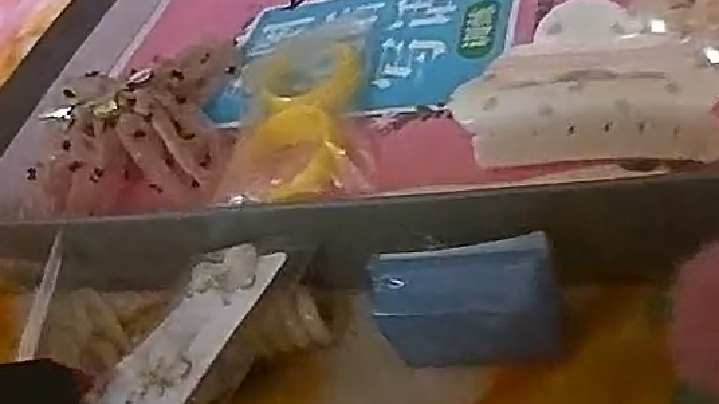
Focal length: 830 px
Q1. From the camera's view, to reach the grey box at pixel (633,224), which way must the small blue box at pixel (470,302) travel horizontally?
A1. right

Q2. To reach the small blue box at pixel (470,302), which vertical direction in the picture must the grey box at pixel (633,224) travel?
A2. down

